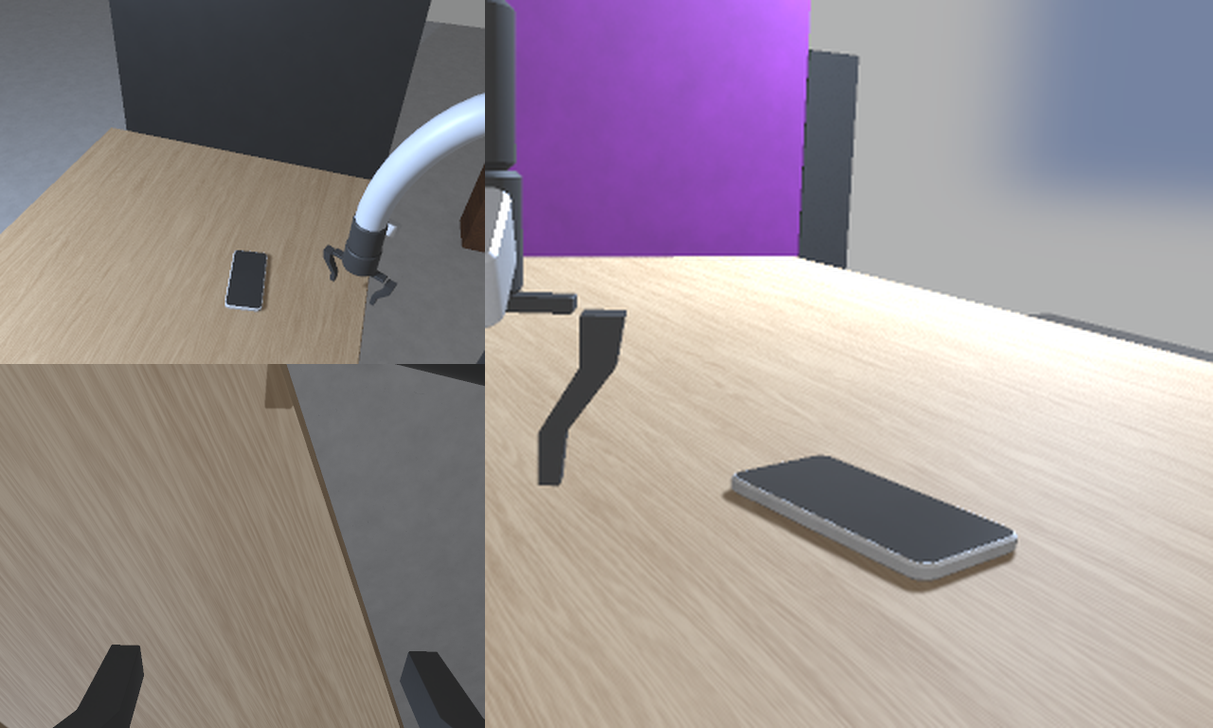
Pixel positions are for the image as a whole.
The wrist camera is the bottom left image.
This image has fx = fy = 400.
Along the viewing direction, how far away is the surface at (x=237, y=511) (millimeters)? 140 mm
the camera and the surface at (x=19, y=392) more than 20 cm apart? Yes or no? No
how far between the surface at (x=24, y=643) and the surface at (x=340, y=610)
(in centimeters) 13.1 cm
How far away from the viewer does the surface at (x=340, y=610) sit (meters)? 0.161 m
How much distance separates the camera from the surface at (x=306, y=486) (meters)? 0.136 m
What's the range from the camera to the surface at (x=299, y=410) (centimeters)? 12.5 cm
